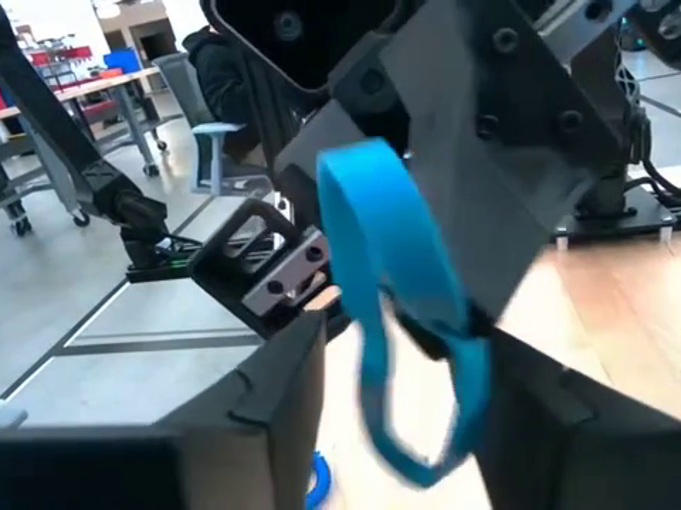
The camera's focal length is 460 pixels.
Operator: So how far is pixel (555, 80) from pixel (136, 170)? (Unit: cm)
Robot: Straight line: 475.6 centimeters.
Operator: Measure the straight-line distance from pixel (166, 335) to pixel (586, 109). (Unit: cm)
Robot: Approximately 220.4 centimeters.
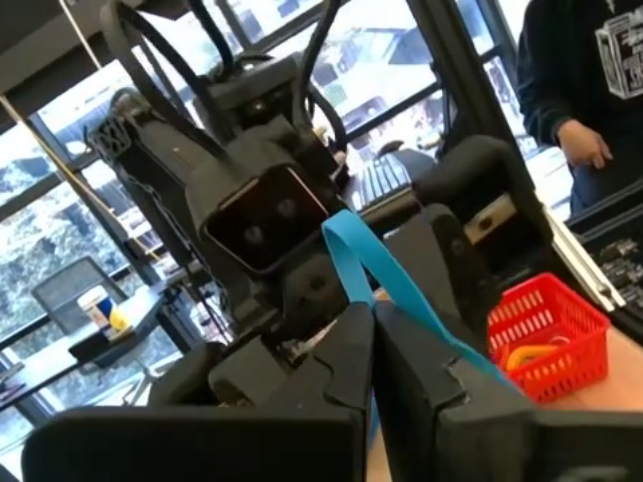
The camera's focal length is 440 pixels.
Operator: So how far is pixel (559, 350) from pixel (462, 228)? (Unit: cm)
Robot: Straight line: 25.4 centimeters.
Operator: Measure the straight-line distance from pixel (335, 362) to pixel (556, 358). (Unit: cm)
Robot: Approximately 35.2 centimeters.
